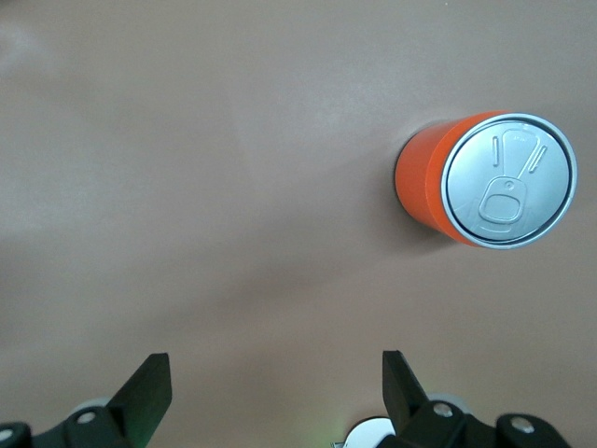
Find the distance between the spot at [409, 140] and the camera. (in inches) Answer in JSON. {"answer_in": 24.5}
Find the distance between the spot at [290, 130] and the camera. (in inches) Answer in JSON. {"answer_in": 24.6}
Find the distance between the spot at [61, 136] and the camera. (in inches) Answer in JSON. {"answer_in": 25.1}
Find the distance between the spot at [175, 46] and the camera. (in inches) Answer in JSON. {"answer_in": 23.7}
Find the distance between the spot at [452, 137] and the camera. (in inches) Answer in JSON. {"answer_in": 17.4}
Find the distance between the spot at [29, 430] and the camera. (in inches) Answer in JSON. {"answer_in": 4.1}
